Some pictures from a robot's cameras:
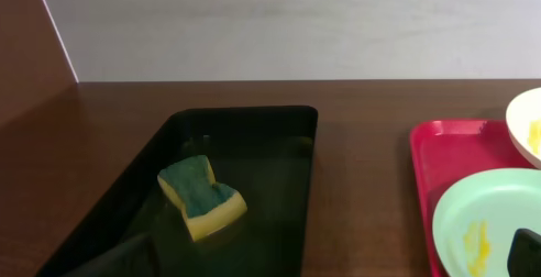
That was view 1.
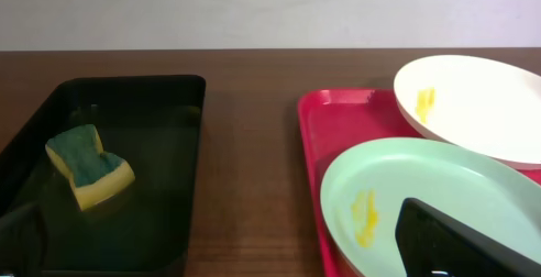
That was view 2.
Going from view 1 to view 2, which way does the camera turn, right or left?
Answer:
right
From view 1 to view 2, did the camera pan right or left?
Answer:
right
